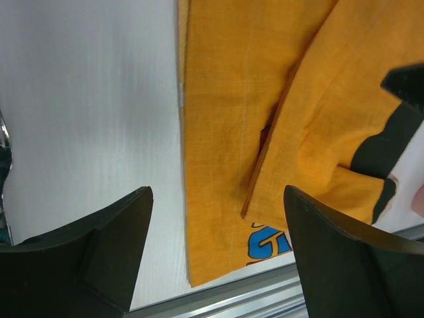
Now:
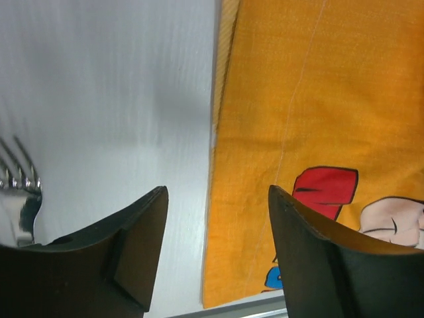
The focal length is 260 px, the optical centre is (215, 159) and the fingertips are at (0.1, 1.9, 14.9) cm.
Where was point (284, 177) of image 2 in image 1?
[250, 130]
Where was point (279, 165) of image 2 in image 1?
[243, 119]
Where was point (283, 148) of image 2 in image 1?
[245, 102]
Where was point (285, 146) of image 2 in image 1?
[247, 101]
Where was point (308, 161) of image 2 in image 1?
[268, 114]
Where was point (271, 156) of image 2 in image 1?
[235, 111]
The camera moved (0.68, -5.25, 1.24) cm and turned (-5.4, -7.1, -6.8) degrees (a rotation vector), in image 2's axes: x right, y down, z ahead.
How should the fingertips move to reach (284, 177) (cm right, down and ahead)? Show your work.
Same point in image 1: (250, 130)
Lens distortion: small
Corrected for the turn = (250, 130) rotated by (5.4, 7.1, 6.8) degrees = (289, 110)
Parallax in y = 110 - 177 = -67 px
Pixels from centre = 110 - 159 = -49 px
Depth = (focal length · move down - pixels from centre · move ahead) / parallax = (260 · (-5.25) - (-49) · 1.24) / (-67) = (-1365 - (-60.76)) / (-67) = -1304.24 / (-67) = 19.5 cm
Right of the camera = (x - centre x) · depth / focal length = (284 - 215) · 19.5 / 260 = 5.2 cm
Down from the camera = (y - centre y) · depth / focal length = (177 - 159) · 19.5 / 260 = 1.4 cm
From the fingertips = (right, down, depth) - fingertips = (5.2, 1.4, 19.5) - (0.1, 1.9, 14.9) = (5.1, -0.5, 4.6) cm
Between the fingers? no
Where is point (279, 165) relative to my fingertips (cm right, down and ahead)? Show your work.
Same point in image 1: (243, 119)
Lens distortion: small
Corrected for the turn = (243, 119) rotated by (5.4, 7.1, 6.8) degrees = (283, 98)
Parallax in y = 98 - 165 = -67 px
Pixels from centre = 98 - 159 = -61 px
Depth = (focal length · move down - pixels from centre · move ahead) / parallax = (260 · (-5.25) - (-61) · 1.24) / (-67) = (-1365 - (-75.64)) / (-67) = -1289.36 / (-67) = 19.2 cm
Right of the camera = (x - centre x) · depth / focal length = (279 - 215) · 19.2 / 260 = 4.7 cm
Down from the camera = (y - centre y) · depth / focal length = (165 - 159) · 19.2 / 260 = 0.4 cm
From the fingertips = (right, down, depth) - fingertips = (4.7, 0.4, 19.2) - (0.1, 1.9, 14.9) = (4.6, -1.5, 4.3) cm
Between the fingers? no
